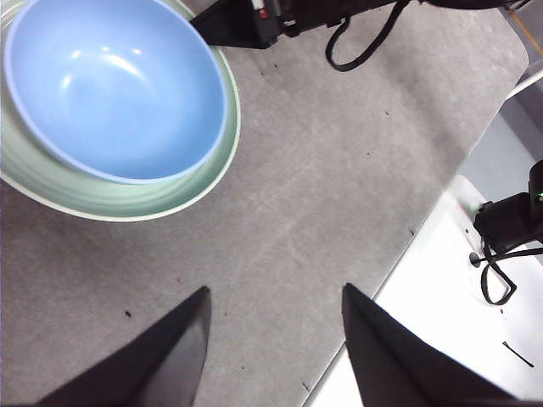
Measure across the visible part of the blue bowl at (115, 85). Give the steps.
Actual size ≈ 14.5 cm
Edge pixels: (10, 91), (224, 91)
Size in pixels = 224 - 10 = 214 px
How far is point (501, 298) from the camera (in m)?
0.498
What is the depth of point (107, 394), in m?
0.069
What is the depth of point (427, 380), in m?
0.071
